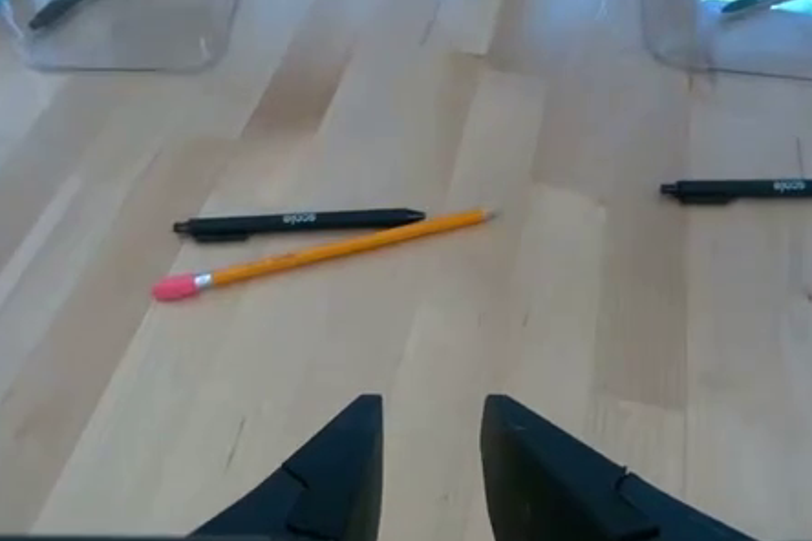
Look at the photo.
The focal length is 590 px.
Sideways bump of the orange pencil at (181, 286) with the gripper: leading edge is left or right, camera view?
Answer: left
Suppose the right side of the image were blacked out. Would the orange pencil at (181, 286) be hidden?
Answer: no
